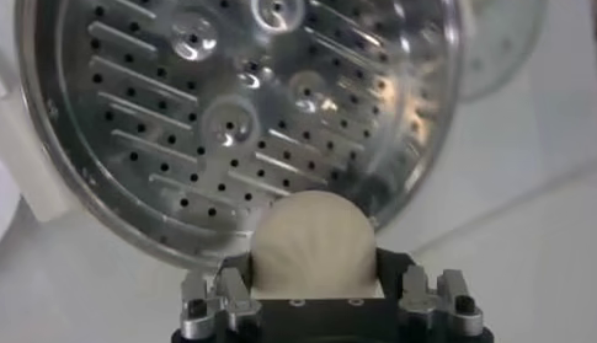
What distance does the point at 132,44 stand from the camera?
0.30m

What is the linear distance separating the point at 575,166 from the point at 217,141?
0.62 meters

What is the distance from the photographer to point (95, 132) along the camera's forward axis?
30.6cm

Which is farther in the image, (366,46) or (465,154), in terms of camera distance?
(465,154)

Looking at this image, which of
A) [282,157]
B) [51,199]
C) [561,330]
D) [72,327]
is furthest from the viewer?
[72,327]

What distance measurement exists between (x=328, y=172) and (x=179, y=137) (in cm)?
13.2

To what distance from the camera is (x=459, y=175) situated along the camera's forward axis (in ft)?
1.95

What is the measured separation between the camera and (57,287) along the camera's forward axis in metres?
0.45

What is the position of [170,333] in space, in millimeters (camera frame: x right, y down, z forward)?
(-159, 201, 502)

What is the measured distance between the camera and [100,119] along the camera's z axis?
12.02 inches

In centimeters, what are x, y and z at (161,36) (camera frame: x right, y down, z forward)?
(-10.4, -10.3, 30.6)

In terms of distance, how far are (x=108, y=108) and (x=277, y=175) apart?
14.4 centimetres

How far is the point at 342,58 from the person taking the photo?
353 millimetres

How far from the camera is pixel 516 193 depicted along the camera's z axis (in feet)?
2.08

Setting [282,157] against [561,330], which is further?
[561,330]

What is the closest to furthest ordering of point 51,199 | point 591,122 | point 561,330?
1. point 51,199
2. point 561,330
3. point 591,122

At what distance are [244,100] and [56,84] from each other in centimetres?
13.6

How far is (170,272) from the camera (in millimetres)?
489

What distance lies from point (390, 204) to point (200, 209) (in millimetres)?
156

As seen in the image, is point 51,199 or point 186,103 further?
point 186,103

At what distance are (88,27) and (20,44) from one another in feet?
0.25

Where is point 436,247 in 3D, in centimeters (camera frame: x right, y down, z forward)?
(20.2, 11.2, 59.4)

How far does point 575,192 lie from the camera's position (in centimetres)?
61.4
